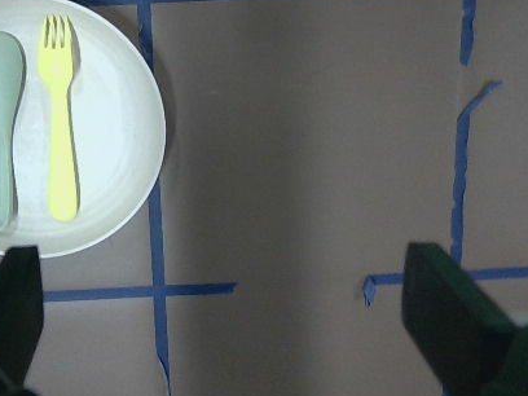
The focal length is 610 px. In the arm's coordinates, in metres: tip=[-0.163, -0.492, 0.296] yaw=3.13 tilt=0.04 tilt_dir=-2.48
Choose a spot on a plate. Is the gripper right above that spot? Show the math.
Plate: at (118, 127)
Where the gripper would land: (190, 89)
Gap right in the image ≈ -0.055 m
Gap up in the image ≈ -0.028 m
Image right, in the arm's axes = (cos(yaw), sin(yaw)) = (cos(3.13), sin(3.13)) = (-1.000, 0.012)
Image up, in the arm's axes = (-sin(yaw), cos(yaw)) = (-0.012, -1.000)
Move = gap right × image right + gap up × image up = -0.055 × (-1.000, 0.012) + (-0.028) × (-0.012, -1.000) = (0.055, 0.027) m
Target = tip + move = (-0.163, -0.492) + (0.055, 0.027) = (-0.108, -0.465) m
Distance to move = √(0.055² + 0.027²) = 0.061 m
Lined up (within 0.02 m)? 0.061 ≥ 0.02, so no
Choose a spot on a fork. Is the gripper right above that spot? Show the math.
Fork: at (62, 130)
Where the gripper would land: (190, 89)
Gap right in the image ≈ -0.096 m
Gap up in the image ≈ -0.026 m
Image right, in the arm's axes = (cos(yaw), sin(yaw)) = (cos(3.13), sin(3.13)) = (-1.000, 0.012)
Image up, in the arm's axes = (-sin(yaw), cos(yaw)) = (-0.012, -1.000)
Move = gap right × image right + gap up × image up = -0.096 × (-1.000, 0.012) + (-0.026) × (-0.012, -1.000) = (0.096, 0.025) m
Target = tip + move = (-0.163, -0.492) + (0.096, 0.025) = (-0.067, -0.467) m
Distance to move = √(0.096² + 0.025²) = 0.099 m
Lined up (within 0.02 m)? 0.099 ≥ 0.02, so no
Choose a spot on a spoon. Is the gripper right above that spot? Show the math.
Spoon: at (0, 127)
Where the gripper would land: (190, 89)
Gap right in the image ≈ -0.143 m
Gap up in the image ≈ -0.024 m
Image right, in the arm's axes = (cos(yaw), sin(yaw)) = (cos(3.13), sin(3.13)) = (-1.000, 0.012)
Image up, in the arm's axes = (-sin(yaw), cos(yaw)) = (-0.012, -1.000)
Move = gap right × image right + gap up × image up = -0.143 × (-1.000, 0.012) + (-0.024) × (-0.012, -1.000) = (0.143, 0.022) m
Target = tip + move = (-0.163, -0.492) + (0.143, 0.022) = (-0.020, -0.470) m
Distance to move = √(0.143² + 0.022²) = 0.145 m
Lined up (within 0.02 m)? 0.145 ≥ 0.02, so no
